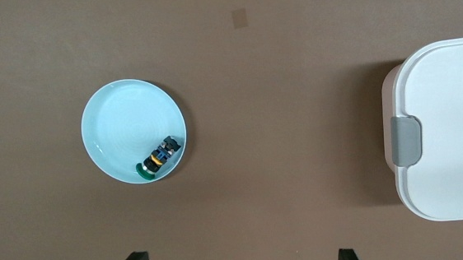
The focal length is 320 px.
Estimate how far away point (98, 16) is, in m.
0.53
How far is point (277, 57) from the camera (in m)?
0.54
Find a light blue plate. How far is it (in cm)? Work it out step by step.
Position in the image: (128, 117)
Edge pixels: (81, 131), (185, 131)
Apparent size = 185 - 81 = 104 px
Actual size ≈ 18.1 cm
Depth = focal length · actual size / apparent size = 320 · 18.1 / 104 = 55.7 cm
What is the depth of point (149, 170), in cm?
54.6
